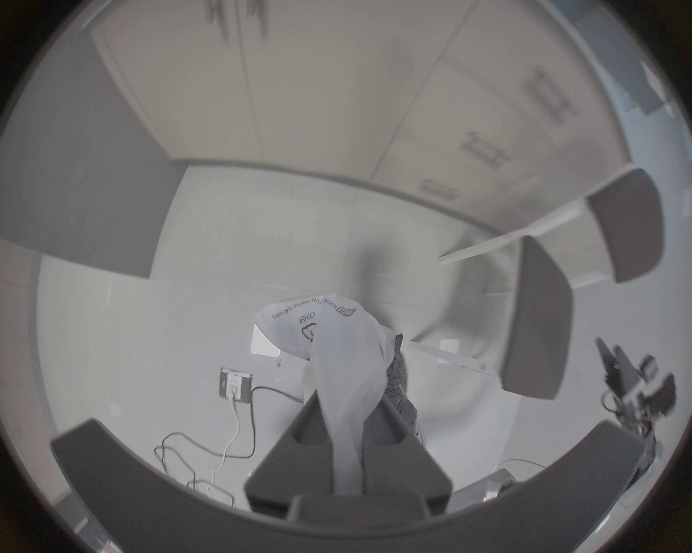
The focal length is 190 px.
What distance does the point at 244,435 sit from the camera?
520 mm

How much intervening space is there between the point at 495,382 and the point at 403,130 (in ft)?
3.98

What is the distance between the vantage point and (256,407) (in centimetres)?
54.9

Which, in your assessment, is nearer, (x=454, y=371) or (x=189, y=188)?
(x=189, y=188)

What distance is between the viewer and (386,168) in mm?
534

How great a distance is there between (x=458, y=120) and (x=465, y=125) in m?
0.02

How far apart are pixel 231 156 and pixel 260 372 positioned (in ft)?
2.50

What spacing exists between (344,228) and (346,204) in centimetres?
10.4

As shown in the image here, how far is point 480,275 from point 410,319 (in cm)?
46.4

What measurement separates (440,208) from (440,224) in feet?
0.28

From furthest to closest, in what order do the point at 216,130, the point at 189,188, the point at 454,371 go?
1. the point at 454,371
2. the point at 189,188
3. the point at 216,130

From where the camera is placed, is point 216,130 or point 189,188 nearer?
point 216,130

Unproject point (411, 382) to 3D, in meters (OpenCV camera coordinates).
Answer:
(0.268, 0.432, 0.671)

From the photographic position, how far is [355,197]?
722mm

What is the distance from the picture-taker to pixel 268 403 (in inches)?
22.02

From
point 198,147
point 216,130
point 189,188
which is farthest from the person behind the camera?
point 189,188

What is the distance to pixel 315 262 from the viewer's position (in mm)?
660

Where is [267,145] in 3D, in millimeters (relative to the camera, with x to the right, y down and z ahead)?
(-241, -405, 474)

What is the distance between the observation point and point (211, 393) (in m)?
0.52

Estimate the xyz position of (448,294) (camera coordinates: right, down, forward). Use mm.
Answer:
(447, 77, 752)

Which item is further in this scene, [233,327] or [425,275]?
[425,275]

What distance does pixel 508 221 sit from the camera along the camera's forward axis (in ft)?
2.08

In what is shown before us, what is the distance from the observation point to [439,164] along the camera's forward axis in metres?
0.47
